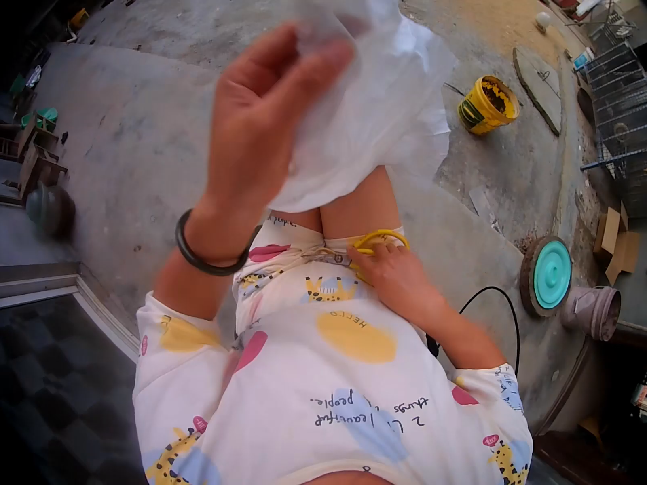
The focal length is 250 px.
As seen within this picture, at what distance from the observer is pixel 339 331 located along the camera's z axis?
310mm

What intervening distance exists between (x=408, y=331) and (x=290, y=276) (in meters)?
0.21

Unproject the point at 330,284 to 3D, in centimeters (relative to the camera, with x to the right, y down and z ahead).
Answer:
(1.1, 6.7, 39.3)

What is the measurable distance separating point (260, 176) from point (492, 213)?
1.27m

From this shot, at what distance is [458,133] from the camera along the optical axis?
1.05 meters

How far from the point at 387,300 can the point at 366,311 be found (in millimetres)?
34

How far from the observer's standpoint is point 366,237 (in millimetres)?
426

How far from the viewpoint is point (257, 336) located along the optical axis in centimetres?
27.4

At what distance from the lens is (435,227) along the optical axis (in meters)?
0.96

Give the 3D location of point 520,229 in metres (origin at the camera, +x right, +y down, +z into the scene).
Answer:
(1.075, -0.070, 1.046)

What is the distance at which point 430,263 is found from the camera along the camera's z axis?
932 mm

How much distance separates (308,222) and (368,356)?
0.28 meters

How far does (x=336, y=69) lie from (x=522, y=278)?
127.4cm

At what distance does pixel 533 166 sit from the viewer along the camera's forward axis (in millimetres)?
1073

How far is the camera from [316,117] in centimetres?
12.8

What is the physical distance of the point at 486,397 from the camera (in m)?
0.23

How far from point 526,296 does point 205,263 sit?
131.9 cm

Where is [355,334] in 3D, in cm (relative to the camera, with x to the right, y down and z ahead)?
(3.9, 11.9, 30.3)
